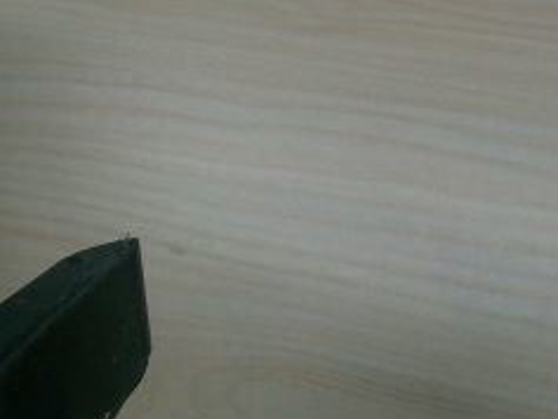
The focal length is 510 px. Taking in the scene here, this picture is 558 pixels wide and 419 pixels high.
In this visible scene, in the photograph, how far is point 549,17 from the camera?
0.207 meters

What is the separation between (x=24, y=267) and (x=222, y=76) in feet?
0.351

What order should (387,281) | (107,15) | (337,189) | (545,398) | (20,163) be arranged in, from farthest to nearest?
(107,15) > (20,163) > (337,189) > (387,281) > (545,398)

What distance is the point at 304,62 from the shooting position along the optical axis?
220mm

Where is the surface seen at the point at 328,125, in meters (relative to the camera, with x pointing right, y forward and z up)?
(0.020, 0.202, 0.033)

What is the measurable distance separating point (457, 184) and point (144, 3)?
0.174m

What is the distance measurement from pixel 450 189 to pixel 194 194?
0.313 ft

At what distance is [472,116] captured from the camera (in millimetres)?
191

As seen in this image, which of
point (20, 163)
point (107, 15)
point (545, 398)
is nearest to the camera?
point (545, 398)

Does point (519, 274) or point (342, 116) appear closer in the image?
point (519, 274)

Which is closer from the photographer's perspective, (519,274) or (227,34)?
(519,274)

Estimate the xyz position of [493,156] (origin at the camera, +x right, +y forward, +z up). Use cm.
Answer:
(7.9, 18.1, 2.0)

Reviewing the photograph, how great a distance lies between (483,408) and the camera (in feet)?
0.470

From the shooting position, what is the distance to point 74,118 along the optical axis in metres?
0.230

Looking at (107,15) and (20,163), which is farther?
(107,15)

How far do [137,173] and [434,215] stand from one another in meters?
0.115

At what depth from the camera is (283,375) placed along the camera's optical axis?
16.1 cm

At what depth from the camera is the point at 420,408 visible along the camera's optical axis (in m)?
0.147

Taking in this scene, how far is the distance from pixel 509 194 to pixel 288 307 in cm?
8.7

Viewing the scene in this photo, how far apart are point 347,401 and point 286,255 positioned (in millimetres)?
53

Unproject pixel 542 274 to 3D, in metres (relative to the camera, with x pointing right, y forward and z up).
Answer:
(0.086, 0.158, -0.021)

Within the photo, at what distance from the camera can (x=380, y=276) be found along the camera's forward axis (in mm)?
169

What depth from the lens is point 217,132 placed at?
0.694ft
